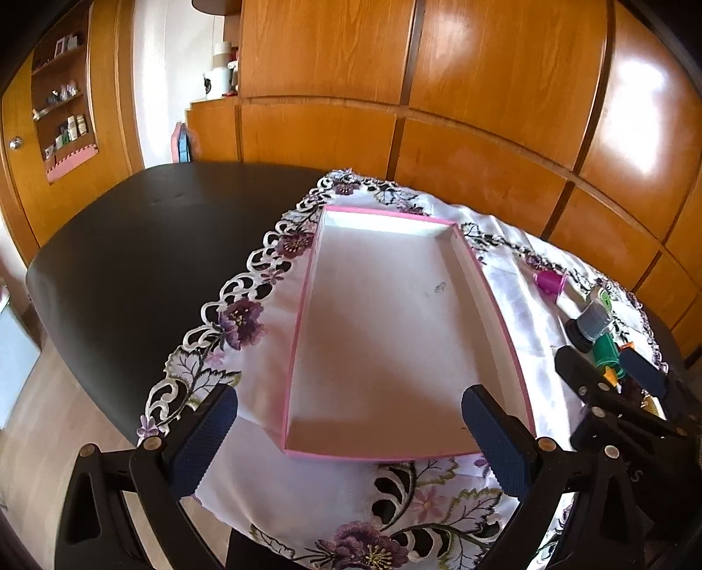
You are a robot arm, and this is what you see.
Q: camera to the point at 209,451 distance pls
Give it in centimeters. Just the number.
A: 7.7
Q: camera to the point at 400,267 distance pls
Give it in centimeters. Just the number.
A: 31.4
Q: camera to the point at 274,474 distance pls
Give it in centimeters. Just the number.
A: 16.0
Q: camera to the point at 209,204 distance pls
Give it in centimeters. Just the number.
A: 41.1
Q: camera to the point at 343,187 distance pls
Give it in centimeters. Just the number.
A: 45.7
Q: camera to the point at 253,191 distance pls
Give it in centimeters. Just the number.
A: 44.3
